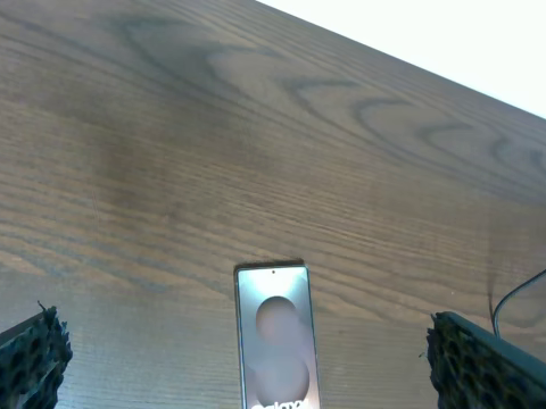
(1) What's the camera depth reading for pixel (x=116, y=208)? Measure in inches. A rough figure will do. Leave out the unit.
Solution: 13
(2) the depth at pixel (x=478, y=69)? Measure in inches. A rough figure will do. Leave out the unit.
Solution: 22
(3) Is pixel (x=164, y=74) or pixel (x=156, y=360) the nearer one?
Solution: pixel (x=156, y=360)
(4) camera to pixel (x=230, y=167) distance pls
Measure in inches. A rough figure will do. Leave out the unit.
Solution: 15
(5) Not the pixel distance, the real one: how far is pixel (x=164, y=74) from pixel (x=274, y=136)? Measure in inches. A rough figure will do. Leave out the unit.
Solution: 5
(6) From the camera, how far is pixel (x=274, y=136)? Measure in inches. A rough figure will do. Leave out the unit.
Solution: 16
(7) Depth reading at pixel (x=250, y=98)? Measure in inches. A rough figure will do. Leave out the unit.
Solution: 16
